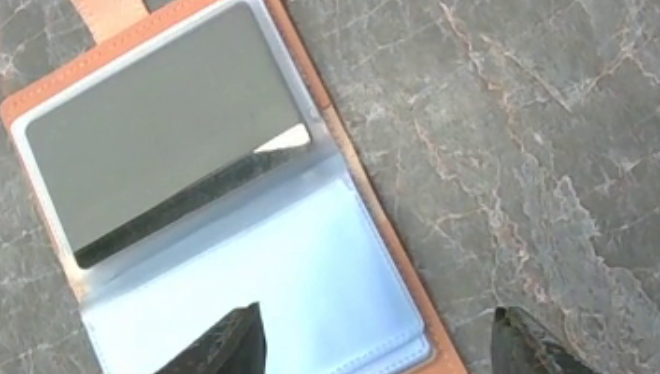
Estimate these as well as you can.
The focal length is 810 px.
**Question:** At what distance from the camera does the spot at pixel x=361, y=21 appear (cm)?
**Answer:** 26.4

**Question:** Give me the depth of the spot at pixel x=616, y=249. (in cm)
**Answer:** 23.1

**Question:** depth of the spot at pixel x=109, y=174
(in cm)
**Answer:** 26.6

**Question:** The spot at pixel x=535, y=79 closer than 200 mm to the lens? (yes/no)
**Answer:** No.

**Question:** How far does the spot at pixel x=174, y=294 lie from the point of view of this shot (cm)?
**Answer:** 25.3

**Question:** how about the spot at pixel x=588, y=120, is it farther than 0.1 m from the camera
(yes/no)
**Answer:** Yes.

